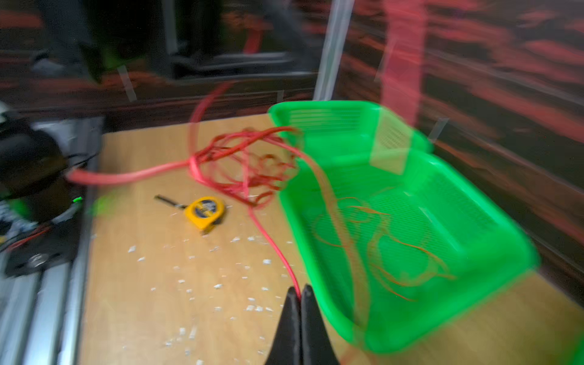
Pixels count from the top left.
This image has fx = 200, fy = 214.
From the viewpoint of this photo, the point at 71,99 is 51cm away.
Checking the point at 101,203 against the point at 453,19, the one with less depth is the point at 101,203.
Of the point at 307,317 and the point at 320,131, the camera is closer to the point at 307,317.
Measured from the camera, the farther of the point at 305,59 and the point at 439,26 is the point at 439,26.
The actual distance between the point at 453,19 and the point at 320,131 is close to 38cm.
Measured in 3D, the distance from the point at 101,203 to the point at 305,59 is 46cm.
Measured in 3D, the distance from the point at 307,317 to the point at 71,99 is 75cm.
